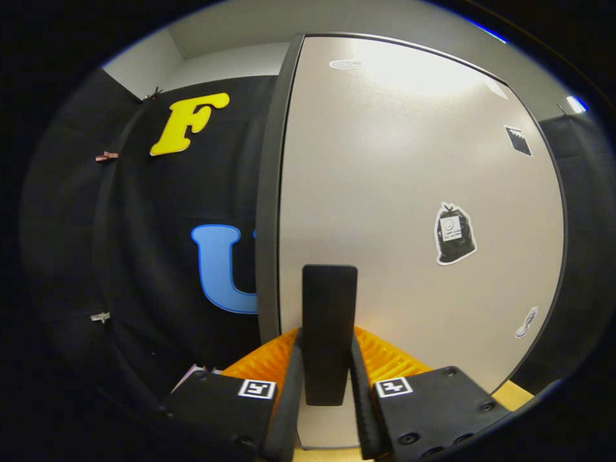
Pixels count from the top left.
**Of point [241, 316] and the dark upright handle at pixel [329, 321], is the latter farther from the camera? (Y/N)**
N

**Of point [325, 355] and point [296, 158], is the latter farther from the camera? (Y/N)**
Y

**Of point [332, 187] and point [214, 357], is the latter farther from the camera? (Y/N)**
Y

